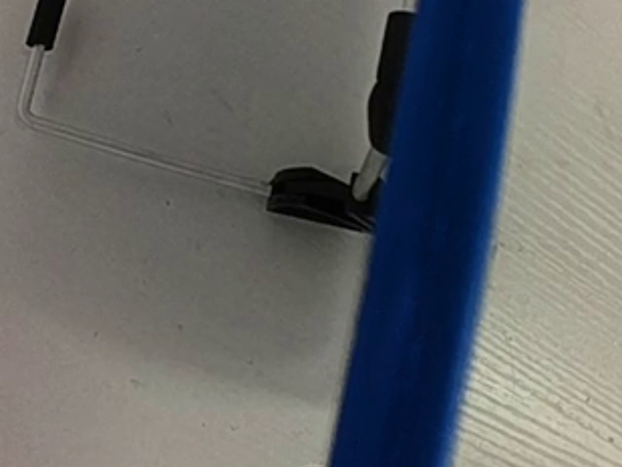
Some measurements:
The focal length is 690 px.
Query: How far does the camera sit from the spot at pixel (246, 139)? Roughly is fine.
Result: Approximately 26 centimetres.
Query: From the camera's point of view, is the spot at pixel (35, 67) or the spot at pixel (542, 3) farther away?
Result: The spot at pixel (542, 3).
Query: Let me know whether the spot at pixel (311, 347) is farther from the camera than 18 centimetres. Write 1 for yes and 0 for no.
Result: 1
